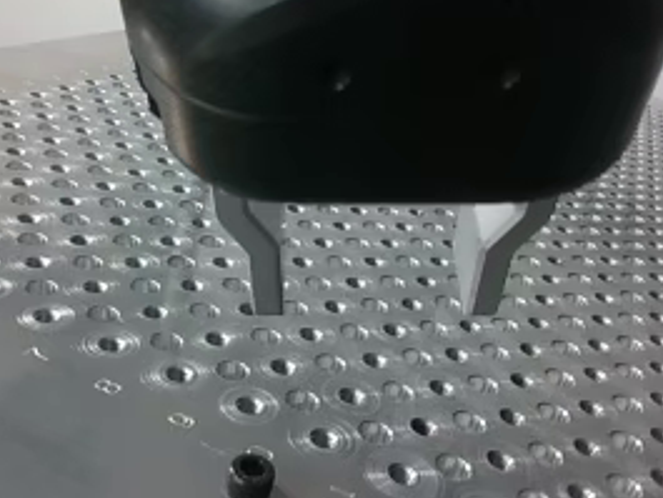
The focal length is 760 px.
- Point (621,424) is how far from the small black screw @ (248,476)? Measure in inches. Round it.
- 4in
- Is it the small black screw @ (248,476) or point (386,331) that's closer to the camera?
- the small black screw @ (248,476)
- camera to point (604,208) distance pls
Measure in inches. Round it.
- 15in
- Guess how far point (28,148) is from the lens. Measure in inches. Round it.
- 11in
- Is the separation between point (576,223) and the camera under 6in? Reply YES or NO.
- NO
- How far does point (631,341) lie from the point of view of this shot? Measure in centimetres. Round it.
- 26cm
